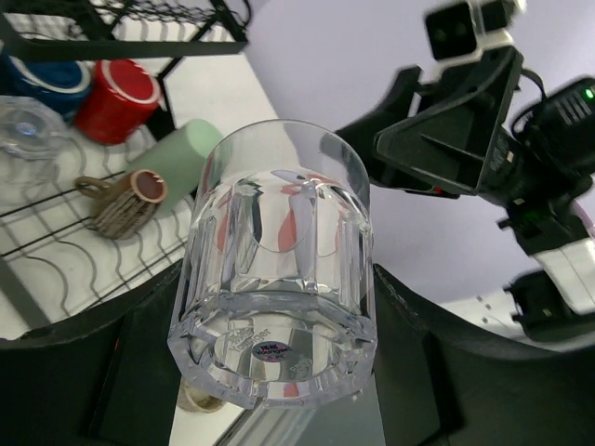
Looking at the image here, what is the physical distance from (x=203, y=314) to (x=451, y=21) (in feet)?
0.976

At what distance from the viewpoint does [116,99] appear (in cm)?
43.1

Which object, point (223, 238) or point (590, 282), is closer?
point (223, 238)

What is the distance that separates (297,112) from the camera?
3.101ft

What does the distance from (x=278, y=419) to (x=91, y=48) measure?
0.540 metres

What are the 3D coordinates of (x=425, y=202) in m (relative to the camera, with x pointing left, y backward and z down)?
(-0.302, -0.850, -0.055)

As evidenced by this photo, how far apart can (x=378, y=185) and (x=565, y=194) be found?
0.571 feet

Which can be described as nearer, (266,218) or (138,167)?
(266,218)

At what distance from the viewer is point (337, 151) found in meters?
0.145

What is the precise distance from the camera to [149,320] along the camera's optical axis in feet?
0.307

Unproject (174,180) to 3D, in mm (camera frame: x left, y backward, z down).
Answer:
(155, -462, -57)

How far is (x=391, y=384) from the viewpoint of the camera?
9.8 cm

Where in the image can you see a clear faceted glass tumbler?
(278, 233)

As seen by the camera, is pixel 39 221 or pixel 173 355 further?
pixel 39 221

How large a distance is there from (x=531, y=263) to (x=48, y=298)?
0.867m

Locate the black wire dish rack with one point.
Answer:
(111, 38)

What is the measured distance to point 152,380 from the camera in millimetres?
96

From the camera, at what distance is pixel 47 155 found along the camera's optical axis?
0.340 meters

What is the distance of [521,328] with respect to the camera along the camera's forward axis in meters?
0.514
